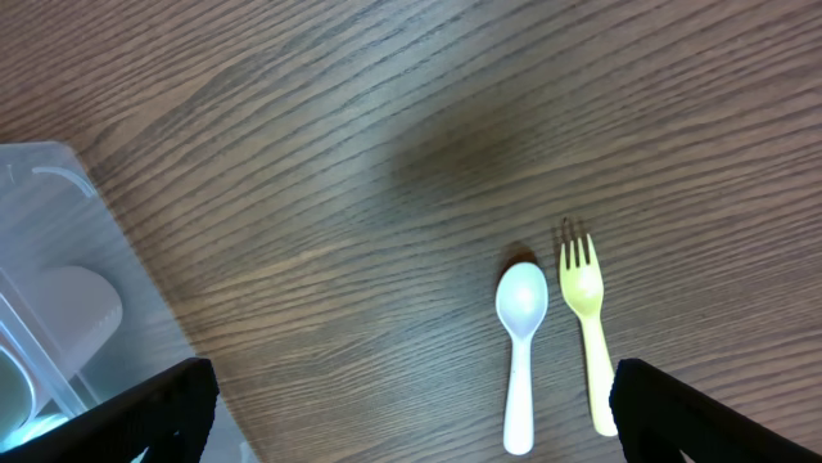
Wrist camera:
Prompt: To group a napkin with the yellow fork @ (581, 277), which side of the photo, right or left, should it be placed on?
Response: Right.

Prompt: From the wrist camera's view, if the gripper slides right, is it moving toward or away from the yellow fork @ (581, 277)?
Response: Toward.

